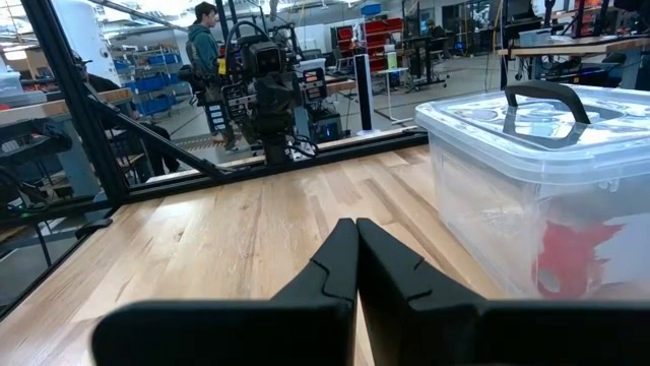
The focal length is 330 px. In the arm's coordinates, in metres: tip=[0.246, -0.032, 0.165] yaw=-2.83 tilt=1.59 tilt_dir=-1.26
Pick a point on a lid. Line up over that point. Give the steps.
Lid: at (526, 138)
Where the gripper would land: below the picture
Error right in the picture ~ 0.145 m
Error up in the picture ~ 0.157 m
Picture right, in the arm's axes = (cos(yaw), sin(yaw)) = (cos(-2.83), sin(-2.83)) = (-0.952, -0.307)
Picture up, in the arm's axes = (-sin(yaw), cos(yaw)) = (0.307, -0.952)
Move = error right * picture right + error up * picture up = 0.145 * (-0.952, -0.307) + 0.157 * (0.307, -0.952) = (-0.090, -0.194) m
Target = tip + move = (0.246, -0.032) + (-0.090, -0.194) = (0.156, -0.226) m
Distance to move = sqrt((-0.090)**2 + (-0.194)**2) = 0.214 m
Already lined up (within 0.02 m)? 0.214 >= 0.02, so no
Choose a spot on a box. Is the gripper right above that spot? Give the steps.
Box: at (542, 176)
Where the gripper would land: below the picture
Error right in the picture ~ 0.132 m
Error up in the picture ~ 0.113 m
Picture right, in the arm's axes = (cos(yaw), sin(yaw)) = (cos(-2.83), sin(-2.83)) = (-0.952, -0.307)
Picture up, in the arm's axes = (-sin(yaw), cos(yaw)) = (0.307, -0.952)
Move = error right * picture right + error up * picture up = 0.132 * (-0.952, -0.307) + 0.113 * (0.307, -0.952) = (-0.091, -0.148) m
Target = tip + move = (0.246, -0.032) + (-0.091, -0.148) = (0.155, -0.180) m
Distance to move = sqrt((-0.091)**2 + (-0.148)**2) = 0.174 m
Lined up (within 0.02 m)? 0.174 >= 0.02, so no
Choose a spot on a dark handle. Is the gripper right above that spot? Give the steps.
Dark handle: at (535, 89)
Where the gripper would land: below the picture
Error right in the picture ~ 0.194 m
Error up in the picture ~ 0.232 m
Picture right, in the arm's axes = (cos(yaw), sin(yaw)) = (cos(-2.83), sin(-2.83)) = (-0.952, -0.307)
Picture up, in the arm's axes = (-sin(yaw), cos(yaw)) = (0.307, -0.952)
Move = error right * picture right + error up * picture up = 0.194 * (-0.952, -0.307) + 0.232 * (0.307, -0.952) = (-0.113, -0.280) m
Target = tip + move = (0.246, -0.032) + (-0.113, -0.280) = (0.133, -0.312) m
Distance to move = sqrt((-0.113)**2 + (-0.280)**2) = 0.302 m
Lined up (within 0.02 m)? 0.302 >= 0.02, so no
